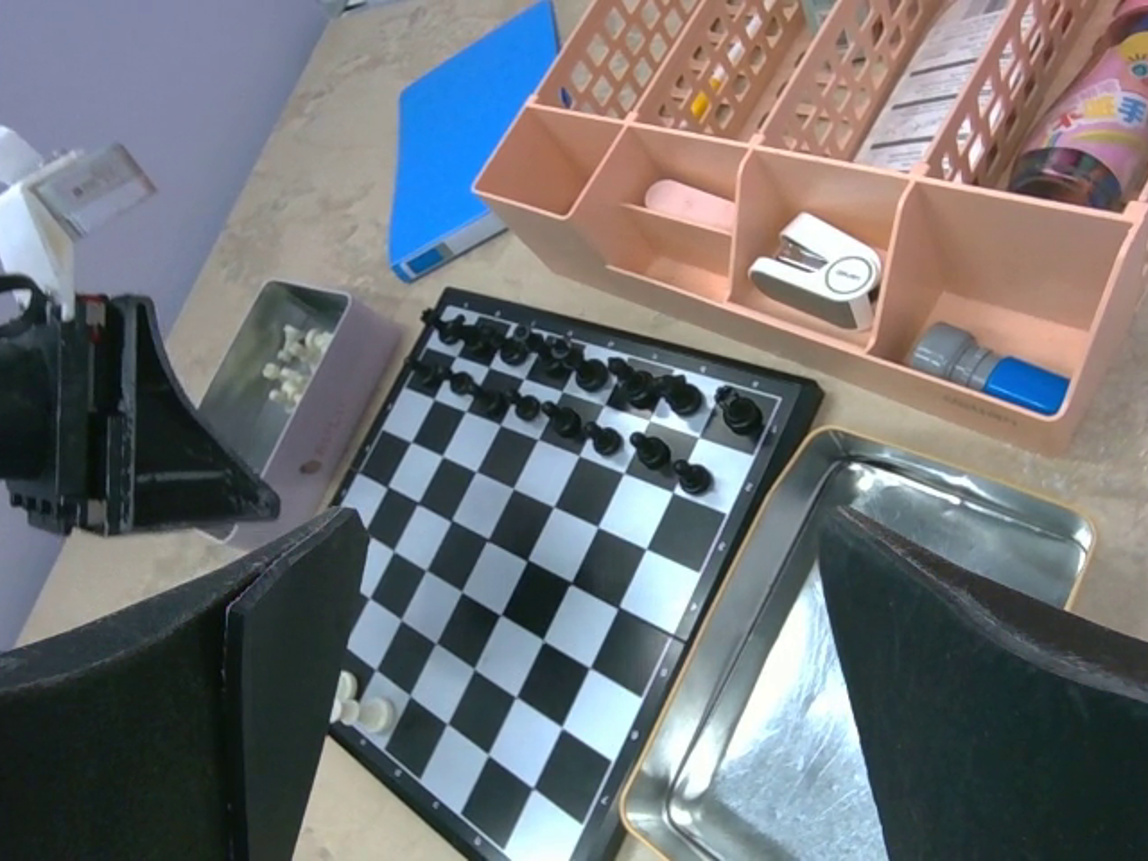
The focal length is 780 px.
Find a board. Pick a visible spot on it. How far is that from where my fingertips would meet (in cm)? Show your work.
Where the fingertips would meet: at (589, 523), depth ≈ 15.0 cm
Board: at (547, 556), depth ≈ 41.8 cm
Forward = object depth - fingertip depth = 41.8 - 15.0 = 26.8 cm
Right of the fingertips ≈ -2.5 cm
Down from the fingertips ≈ 4.5 cm
Total distance = √(forward² + right² + down²) = √(26.8² + (-2.5)² + 4.5²) = 27.3 cm
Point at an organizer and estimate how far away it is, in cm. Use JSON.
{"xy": [713, 97], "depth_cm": 47.6}
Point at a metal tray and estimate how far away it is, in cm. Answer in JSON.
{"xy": [748, 781], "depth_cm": 34.0}
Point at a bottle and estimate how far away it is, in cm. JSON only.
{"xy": [1082, 162], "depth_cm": 32.7}
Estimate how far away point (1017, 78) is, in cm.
35.7
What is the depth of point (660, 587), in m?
0.380
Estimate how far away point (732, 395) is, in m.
0.394
